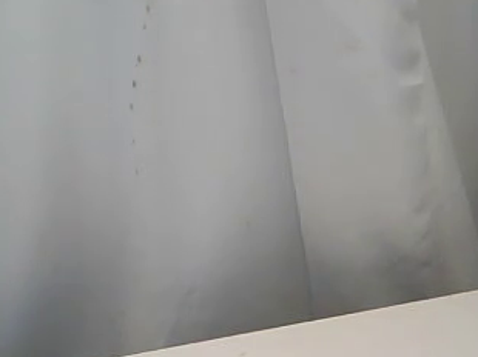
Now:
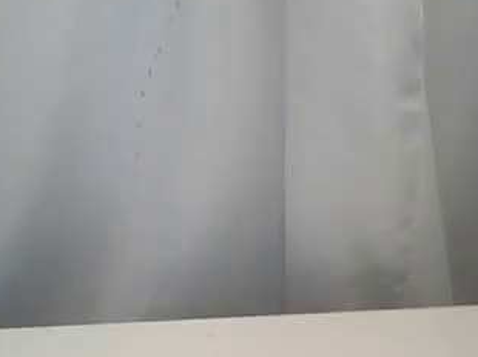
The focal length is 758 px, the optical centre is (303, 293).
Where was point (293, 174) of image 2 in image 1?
[301, 171]
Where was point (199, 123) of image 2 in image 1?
[196, 133]
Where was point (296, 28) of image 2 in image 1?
[282, 20]
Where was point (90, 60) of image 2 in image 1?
[74, 85]
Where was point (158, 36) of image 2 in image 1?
[139, 49]
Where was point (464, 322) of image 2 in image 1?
out of view
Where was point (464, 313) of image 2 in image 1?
out of view
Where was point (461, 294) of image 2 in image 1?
out of view
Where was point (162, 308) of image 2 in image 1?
[188, 323]
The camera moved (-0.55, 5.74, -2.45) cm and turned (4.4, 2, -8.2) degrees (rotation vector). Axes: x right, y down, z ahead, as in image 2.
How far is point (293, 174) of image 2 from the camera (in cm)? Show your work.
In image 1: (301, 171)
Lens distortion: small
Corrected for the turn = (301, 171) rotated by (-4.4, -2, 8.2) degrees = (288, 229)
Shift in y = 229 - 174 = 55 px
Pixels from centre = 229 - 293 = -64 px
Depth = (focal length * move down - pixels from centre * move ahead) / shift = (758 * 5.74 - (-64) * (-2.45)) / 55 = (4350.92 - 156.8) / 55 = 4194.12 / 55 = 76.3 cm
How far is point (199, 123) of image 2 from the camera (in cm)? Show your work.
In image 1: (196, 133)
Lens distortion: small
Corrected for the turn = (196, 133) rotated by (-4.4, -2, 8.2) degrees = (190, 177)
Shift in y = 177 - 123 = 54 px
Pixels from centre = 177 - 293 = -116 px
Depth = (focal length * move down - pixels from centre * move ahead) / shift = (758 * 5.74 - (-116) * (-2.45)) / 54 = (4350.92 - 284.2) / 54 = 4066.72 / 54 = 75.3 cm
